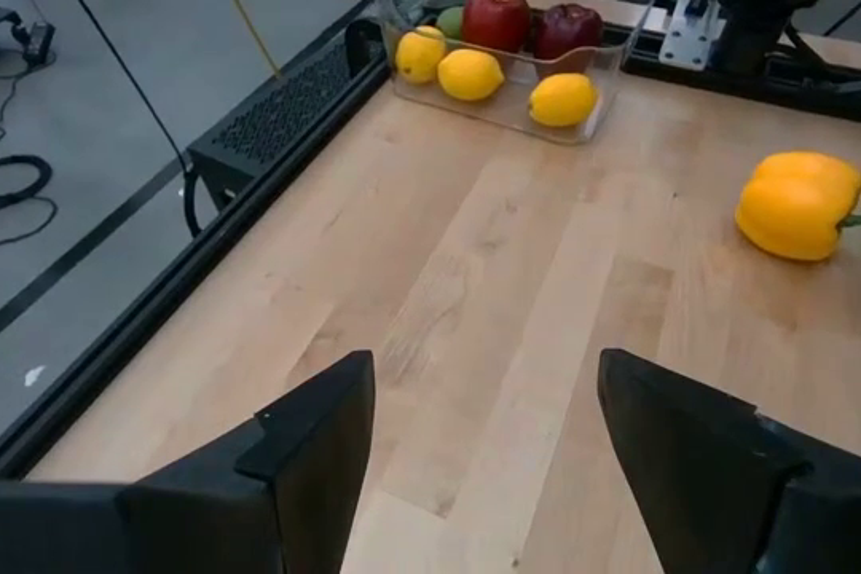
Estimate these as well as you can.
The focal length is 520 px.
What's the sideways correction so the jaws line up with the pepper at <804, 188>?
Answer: 0.27 metres to the right
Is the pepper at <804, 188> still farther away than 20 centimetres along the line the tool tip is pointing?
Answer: Yes
